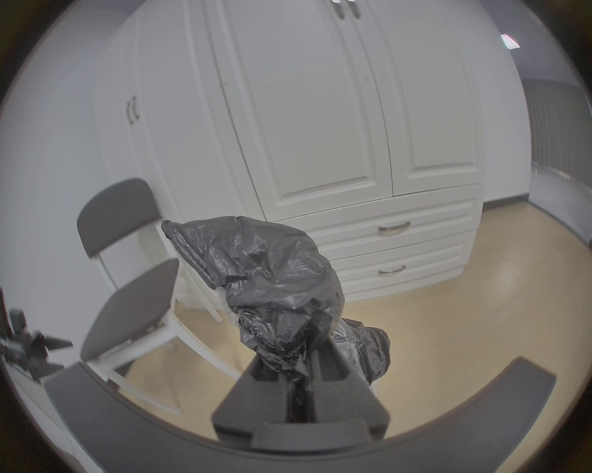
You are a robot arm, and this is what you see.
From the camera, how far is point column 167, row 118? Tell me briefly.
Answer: The distance between the lens and point column 167, row 118 is 36.0cm.
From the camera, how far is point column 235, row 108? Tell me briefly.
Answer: The distance between the lens and point column 235, row 108 is 35.1cm.
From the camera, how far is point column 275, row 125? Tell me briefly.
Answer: The distance between the lens and point column 275, row 125 is 37.1cm.
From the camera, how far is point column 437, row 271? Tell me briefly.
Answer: The distance between the lens and point column 437, row 271 is 52.9cm.
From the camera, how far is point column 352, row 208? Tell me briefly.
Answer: The distance between the lens and point column 352, row 208 is 45.6cm.
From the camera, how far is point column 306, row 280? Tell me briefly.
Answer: The distance between the lens and point column 306, row 280 is 6.1cm.
